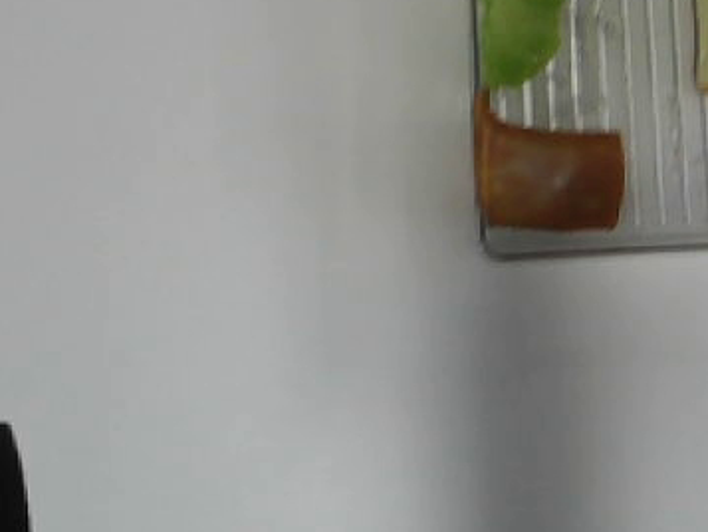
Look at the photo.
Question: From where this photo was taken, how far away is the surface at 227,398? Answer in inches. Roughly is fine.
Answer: 17 in.

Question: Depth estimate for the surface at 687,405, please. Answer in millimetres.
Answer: 410 mm.

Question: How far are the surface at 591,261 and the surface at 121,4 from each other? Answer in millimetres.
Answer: 234 mm.

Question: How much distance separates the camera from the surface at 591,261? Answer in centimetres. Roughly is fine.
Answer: 42 cm.

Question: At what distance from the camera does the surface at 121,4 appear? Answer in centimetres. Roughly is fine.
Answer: 43 cm.

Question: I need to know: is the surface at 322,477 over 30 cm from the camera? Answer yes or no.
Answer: Yes.

